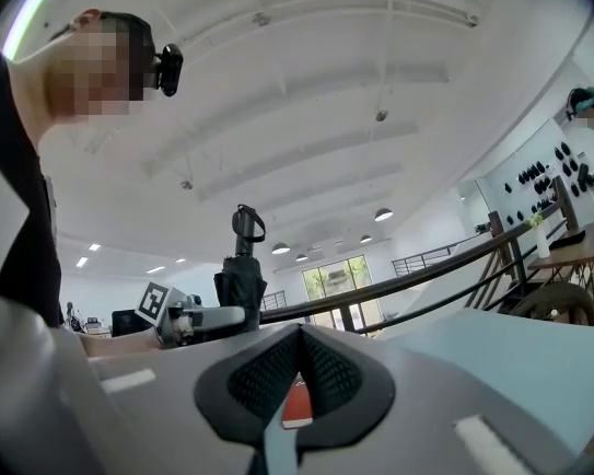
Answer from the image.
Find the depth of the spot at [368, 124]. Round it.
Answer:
281 cm
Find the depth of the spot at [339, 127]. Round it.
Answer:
283 cm
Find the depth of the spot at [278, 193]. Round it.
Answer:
435 cm
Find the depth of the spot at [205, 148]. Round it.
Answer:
254 cm
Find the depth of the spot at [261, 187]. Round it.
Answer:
400 cm
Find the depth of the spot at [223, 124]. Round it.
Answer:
223 cm
